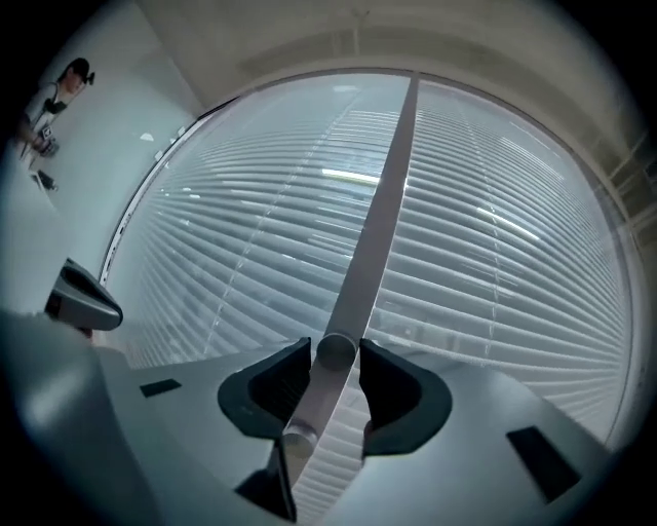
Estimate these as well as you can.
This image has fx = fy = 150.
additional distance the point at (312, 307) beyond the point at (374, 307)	25 millimeters
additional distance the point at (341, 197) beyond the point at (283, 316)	36 millimeters
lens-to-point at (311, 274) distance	166 millimeters
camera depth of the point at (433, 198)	159 millimeters
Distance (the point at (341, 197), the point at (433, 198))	115 millimeters
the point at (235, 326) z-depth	162 millimeters
